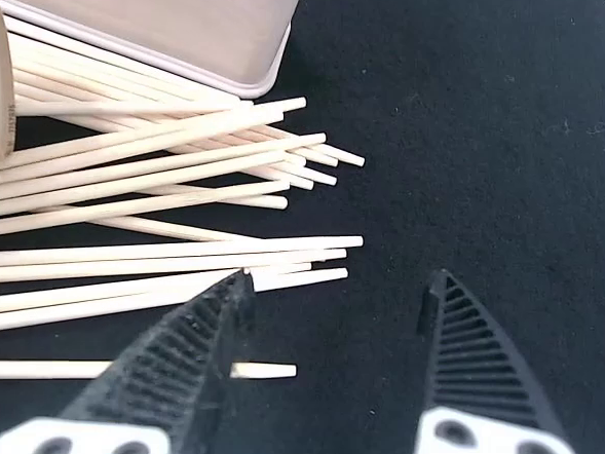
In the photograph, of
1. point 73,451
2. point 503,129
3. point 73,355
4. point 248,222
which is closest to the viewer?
point 73,451

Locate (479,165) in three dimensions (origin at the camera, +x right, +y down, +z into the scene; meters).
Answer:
(0.097, -0.034, 0.258)

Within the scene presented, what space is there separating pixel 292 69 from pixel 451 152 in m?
0.097

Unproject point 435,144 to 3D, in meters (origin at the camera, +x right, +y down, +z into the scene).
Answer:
(0.072, -0.045, 0.255)

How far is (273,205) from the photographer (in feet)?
0.693

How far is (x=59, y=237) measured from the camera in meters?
0.182

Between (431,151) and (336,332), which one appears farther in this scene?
(431,151)

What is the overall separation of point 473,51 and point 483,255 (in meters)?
0.137

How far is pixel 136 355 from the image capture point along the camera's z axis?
97 millimetres

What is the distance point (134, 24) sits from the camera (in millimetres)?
203

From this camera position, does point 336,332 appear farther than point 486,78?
No

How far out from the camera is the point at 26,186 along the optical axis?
178 millimetres

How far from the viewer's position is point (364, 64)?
0.263 m

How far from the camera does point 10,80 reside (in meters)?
0.170

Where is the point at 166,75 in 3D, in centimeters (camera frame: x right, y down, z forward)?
(-6.3, -7.0, 21.3)

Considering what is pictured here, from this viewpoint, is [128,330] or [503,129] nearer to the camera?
[128,330]

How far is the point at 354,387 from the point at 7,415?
4.96 inches

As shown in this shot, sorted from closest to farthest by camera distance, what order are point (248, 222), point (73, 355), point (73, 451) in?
point (73, 451), point (73, 355), point (248, 222)

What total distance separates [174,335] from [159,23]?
15.2cm

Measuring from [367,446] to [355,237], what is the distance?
0.284ft

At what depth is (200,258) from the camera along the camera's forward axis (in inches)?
7.42

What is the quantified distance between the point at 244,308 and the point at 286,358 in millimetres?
75

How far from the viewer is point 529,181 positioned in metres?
0.264
